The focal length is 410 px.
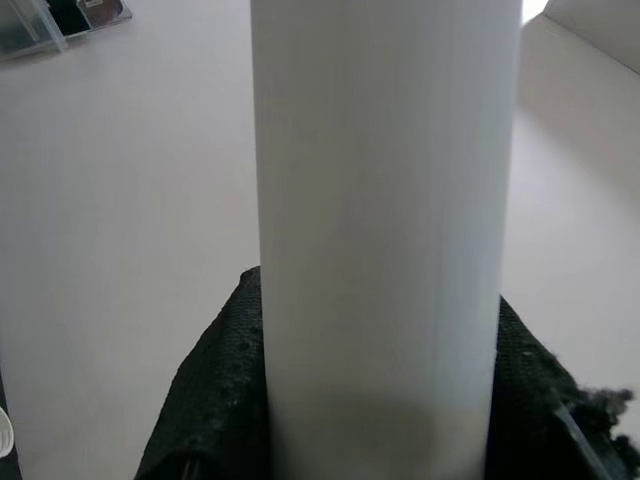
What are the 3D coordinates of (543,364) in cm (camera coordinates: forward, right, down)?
(6.1, 3.3, 1.9)

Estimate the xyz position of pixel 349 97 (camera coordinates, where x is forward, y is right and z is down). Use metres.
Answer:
(0.062, 0.004, -0.021)

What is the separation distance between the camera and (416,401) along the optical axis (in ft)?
0.183

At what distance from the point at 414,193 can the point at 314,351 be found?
0.086 feet

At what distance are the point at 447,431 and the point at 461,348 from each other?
12 millimetres

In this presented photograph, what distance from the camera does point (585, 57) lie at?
2.825 ft

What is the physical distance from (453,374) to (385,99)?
41 millimetres

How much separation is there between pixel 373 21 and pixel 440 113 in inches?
0.67

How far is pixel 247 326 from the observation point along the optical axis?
0.066 m

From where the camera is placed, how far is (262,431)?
59 millimetres

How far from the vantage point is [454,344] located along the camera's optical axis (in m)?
0.057

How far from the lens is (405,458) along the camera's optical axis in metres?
0.056

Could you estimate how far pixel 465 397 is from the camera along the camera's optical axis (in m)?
0.058

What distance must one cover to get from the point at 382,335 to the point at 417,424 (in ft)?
0.044

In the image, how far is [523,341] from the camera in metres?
0.065

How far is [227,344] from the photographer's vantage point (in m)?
0.063

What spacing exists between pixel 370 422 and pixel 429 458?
10mm

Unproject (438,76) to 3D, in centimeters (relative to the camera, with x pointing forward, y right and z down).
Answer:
(6.1, 1.7, -2.4)
